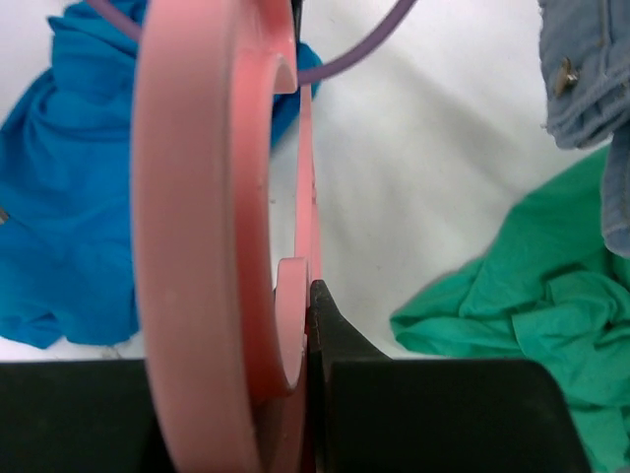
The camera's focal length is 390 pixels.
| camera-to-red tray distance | Not found |
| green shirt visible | YES |
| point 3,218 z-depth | 36.4 centimetres |
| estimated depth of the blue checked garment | Blue checked garment not visible |
